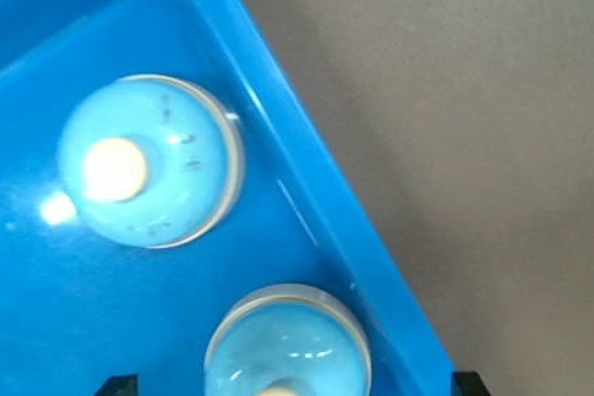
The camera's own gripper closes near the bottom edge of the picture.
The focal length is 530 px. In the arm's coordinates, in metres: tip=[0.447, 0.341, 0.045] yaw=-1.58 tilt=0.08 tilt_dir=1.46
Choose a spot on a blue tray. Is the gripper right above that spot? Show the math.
Blue tray: pixel (18, 307)
Spot straight below the gripper: (298, 373)
Offset right in the image: about -0.120 m
Offset up in the image: about 0.008 m
Image right, in the arm's axes = (cos(yaw), sin(yaw)) = (cos(-1.58), sin(-1.58)) = (-0.009, -1.000)
Image up, in the arm's axes = (-sin(yaw), cos(yaw)) = (1.000, -0.009)
Move = offset right * image right + offset up * image up = -0.120 * (-0.009, -1.000) + 0.008 * (1.000, -0.009) = (0.009, 0.120) m
Target = tip + move = (0.447, 0.341) + (0.009, 0.120) = (0.456, 0.461) m
Length of the move = sqrt(0.009^2 + 0.120^2) = 0.120 m
Lined up (within 0.02 m)? 0.120 >= 0.02, so no
